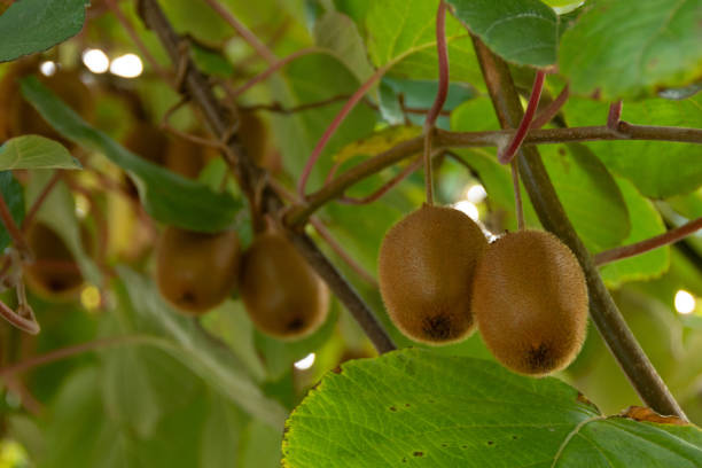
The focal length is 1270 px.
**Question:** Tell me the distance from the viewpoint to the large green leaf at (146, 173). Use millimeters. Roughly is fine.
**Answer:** 714 mm from the camera.

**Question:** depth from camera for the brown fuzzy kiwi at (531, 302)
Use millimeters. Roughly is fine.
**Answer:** It's 528 mm away.

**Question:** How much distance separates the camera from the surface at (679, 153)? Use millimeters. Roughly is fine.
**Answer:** It's about 615 mm away.

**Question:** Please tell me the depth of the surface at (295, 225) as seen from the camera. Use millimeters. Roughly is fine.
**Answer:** Its depth is about 670 mm.

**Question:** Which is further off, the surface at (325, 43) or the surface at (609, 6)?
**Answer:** The surface at (325, 43) is further.

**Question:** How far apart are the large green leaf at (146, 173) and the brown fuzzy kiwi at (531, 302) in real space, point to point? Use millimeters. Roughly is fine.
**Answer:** Around 273 mm, point to point.

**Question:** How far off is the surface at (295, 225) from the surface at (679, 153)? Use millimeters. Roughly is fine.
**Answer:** They're about 200 mm apart.

